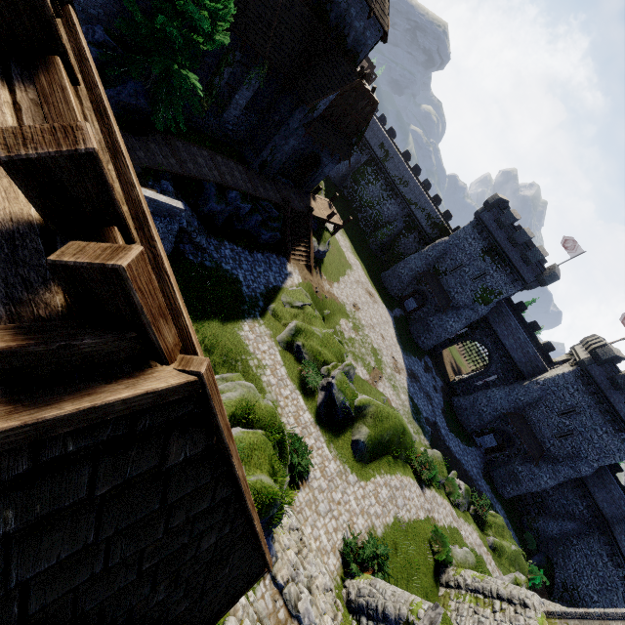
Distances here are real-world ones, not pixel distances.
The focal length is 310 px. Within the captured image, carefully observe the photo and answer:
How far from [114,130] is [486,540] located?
33725 millimetres

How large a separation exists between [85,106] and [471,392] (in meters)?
48.2

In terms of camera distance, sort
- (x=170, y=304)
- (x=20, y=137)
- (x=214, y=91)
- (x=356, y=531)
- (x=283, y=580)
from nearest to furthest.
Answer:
(x=20, y=137) → (x=170, y=304) → (x=283, y=580) → (x=356, y=531) → (x=214, y=91)

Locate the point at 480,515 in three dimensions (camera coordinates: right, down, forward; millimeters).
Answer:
(13881, 16697, 25750)

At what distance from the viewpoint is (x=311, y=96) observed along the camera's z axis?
20.4m

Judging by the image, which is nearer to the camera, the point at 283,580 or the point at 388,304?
the point at 283,580

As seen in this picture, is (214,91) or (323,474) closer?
(323,474)

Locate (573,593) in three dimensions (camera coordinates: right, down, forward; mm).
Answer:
(26110, 28062, 31234)

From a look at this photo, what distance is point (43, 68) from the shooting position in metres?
1.74

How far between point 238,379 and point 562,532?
43556mm

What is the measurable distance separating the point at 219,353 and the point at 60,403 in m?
15.0

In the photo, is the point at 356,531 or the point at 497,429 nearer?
the point at 356,531

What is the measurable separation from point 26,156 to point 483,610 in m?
22.6

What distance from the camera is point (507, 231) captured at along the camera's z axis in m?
35.8

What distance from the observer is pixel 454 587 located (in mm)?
16781

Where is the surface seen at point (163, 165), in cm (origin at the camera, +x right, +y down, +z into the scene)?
(-780, -770, 1638)

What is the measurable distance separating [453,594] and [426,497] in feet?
17.0

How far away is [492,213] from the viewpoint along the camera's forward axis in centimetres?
3659

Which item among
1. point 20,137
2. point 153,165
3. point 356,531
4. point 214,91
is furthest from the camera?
point 214,91

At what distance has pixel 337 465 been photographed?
16.3 metres

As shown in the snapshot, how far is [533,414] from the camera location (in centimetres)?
3578

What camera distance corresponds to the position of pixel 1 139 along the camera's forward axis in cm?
106

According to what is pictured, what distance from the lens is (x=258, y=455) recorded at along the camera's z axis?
31.8 feet
